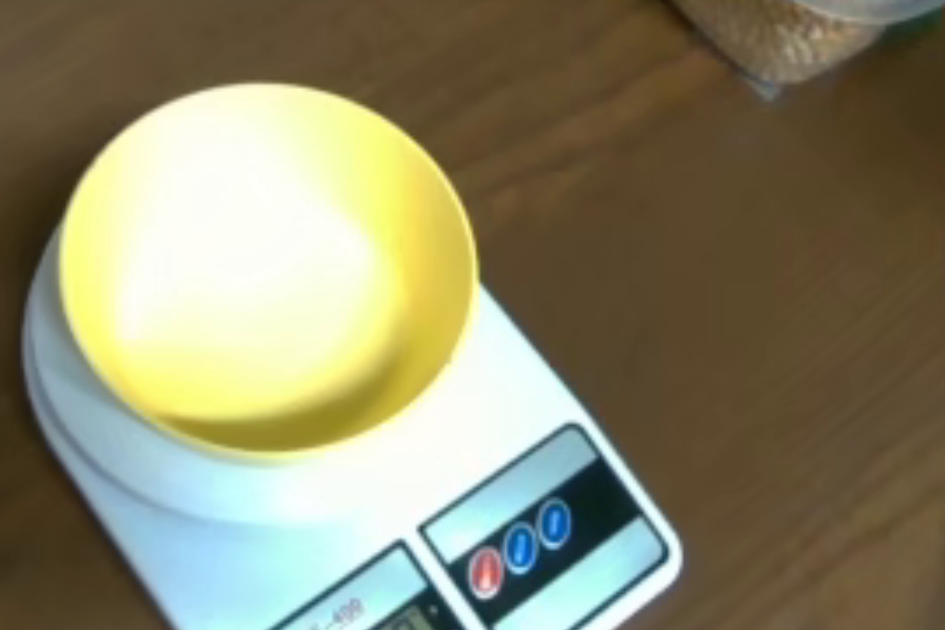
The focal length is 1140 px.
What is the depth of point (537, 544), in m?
0.37
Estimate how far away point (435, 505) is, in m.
0.37
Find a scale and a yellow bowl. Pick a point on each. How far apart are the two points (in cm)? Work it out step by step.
Scale: at (390, 579), depth ≈ 35.6 cm
Yellow bowl: at (267, 236), depth ≈ 37.3 cm
Gap across the image ≈ 11.7 cm
Depth gap = 37.3 − 35.6 = 1.7 cm
Total distance = √(gap across the image² + depth gap²) = √(11.7² + 1.7²) = 11.8 cm
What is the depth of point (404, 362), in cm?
35.7
